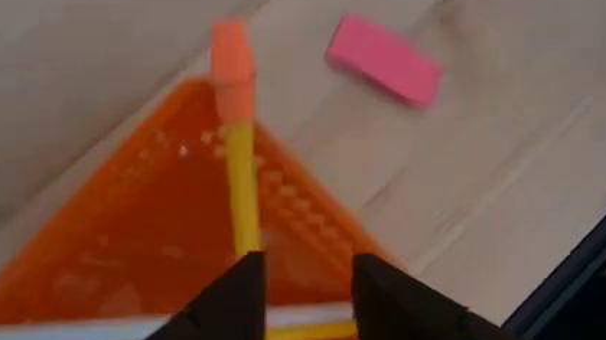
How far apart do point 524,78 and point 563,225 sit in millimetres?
95

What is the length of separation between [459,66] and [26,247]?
21.5 centimetres

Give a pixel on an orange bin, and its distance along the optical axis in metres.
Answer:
[133, 264], 0.183 metres

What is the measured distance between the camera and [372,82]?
0.224m

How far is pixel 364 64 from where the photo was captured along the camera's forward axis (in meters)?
0.216

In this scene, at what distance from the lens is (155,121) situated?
171 millimetres

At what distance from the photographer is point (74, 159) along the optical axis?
0.177 m

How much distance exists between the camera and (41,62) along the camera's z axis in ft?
0.554

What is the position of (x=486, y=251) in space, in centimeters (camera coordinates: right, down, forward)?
(10.3, 4.6, 26.8)

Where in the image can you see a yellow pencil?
(240, 179)

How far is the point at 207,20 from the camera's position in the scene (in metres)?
0.192

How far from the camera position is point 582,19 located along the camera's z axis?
0.895 feet

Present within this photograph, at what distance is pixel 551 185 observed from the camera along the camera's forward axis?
0.920 feet

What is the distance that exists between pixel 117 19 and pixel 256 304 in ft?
0.457

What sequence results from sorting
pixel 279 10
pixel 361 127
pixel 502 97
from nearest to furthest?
pixel 279 10
pixel 361 127
pixel 502 97

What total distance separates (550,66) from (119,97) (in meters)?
0.228

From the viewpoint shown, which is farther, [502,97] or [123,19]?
[502,97]

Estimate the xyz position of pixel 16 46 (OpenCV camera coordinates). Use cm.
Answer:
(-10.4, -4.5, 16.5)
